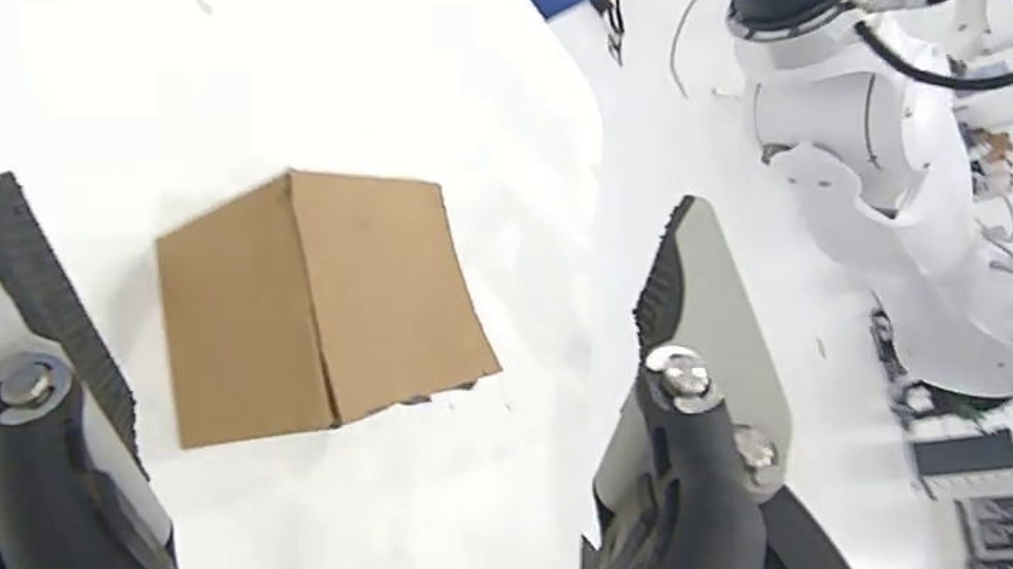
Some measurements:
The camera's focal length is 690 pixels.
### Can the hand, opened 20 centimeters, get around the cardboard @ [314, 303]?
Yes.

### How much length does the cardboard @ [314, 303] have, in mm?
108 millimeters.

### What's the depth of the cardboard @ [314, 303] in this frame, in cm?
20.3 centimeters.

